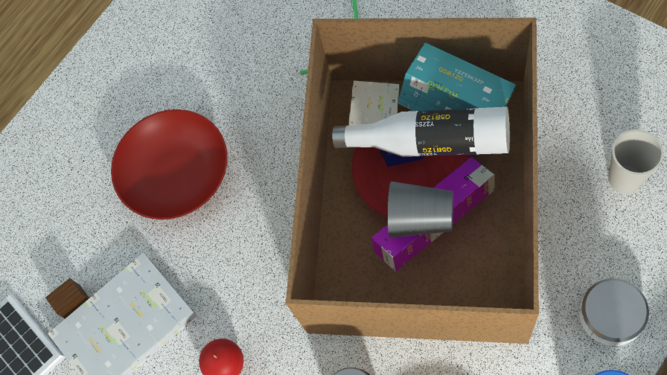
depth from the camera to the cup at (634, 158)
That's 1.24 m.
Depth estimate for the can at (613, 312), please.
Roughly 1.15 m.
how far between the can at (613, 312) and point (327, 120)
Looks like 0.49 m.
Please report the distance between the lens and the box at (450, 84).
The camera is 1.19 m from the box at (450, 84).
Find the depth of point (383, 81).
1.36 m or so.
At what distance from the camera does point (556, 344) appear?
Approximately 1.18 m.
